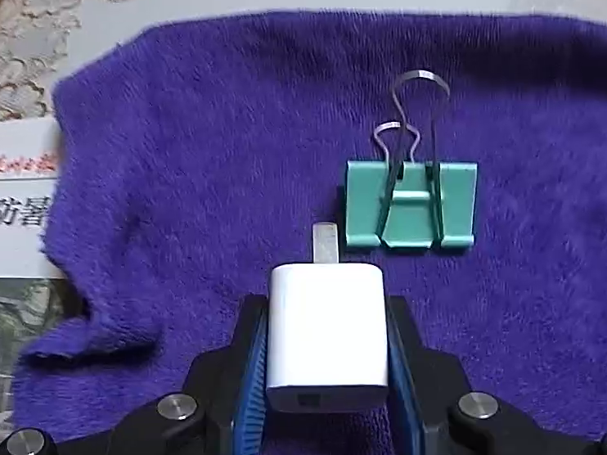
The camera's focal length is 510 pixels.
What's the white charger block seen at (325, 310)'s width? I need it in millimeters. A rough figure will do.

24 millimeters

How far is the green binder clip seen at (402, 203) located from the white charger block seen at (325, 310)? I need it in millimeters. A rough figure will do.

59 millimeters

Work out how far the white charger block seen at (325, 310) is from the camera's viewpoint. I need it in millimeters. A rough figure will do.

104 millimeters

